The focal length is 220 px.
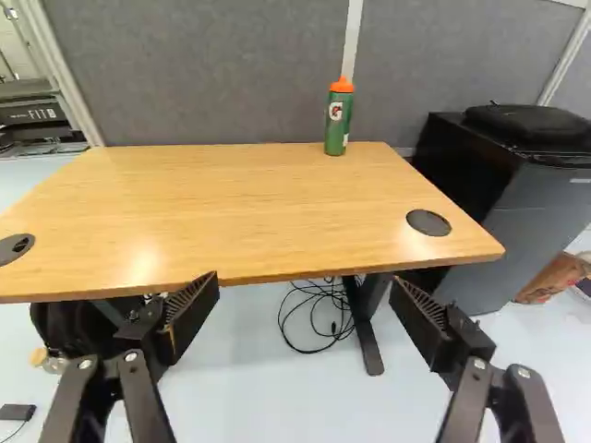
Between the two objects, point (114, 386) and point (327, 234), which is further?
point (327, 234)

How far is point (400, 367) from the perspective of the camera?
0.874 meters

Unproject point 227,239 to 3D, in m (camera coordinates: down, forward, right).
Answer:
(0.017, 0.433, -0.148)

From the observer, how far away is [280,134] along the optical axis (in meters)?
0.834

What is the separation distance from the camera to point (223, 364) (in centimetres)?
87.9

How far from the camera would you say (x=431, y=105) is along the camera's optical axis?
0.839 metres

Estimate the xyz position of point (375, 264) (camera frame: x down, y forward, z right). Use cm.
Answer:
(6.1, 39.3, 13.0)

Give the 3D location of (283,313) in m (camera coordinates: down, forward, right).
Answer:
(0.396, 1.050, -0.094)

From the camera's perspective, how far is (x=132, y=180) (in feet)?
1.965

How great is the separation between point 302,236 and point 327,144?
423 mm

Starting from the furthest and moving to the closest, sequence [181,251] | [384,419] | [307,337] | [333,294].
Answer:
1. [333,294]
2. [307,337]
3. [384,419]
4. [181,251]

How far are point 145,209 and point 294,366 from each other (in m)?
0.775

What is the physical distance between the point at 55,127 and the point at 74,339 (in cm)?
276.8

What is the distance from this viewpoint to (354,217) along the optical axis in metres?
0.507

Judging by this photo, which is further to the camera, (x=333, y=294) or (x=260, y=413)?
(x=333, y=294)

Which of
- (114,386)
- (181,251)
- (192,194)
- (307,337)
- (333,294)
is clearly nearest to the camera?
(114,386)

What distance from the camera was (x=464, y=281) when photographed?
83.8 centimetres

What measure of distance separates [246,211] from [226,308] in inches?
29.15

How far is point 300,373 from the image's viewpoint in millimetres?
858

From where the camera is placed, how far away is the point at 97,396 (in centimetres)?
9.8

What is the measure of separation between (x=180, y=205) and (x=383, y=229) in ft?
1.534

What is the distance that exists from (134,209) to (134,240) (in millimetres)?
117

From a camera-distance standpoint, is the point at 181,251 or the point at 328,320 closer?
the point at 181,251
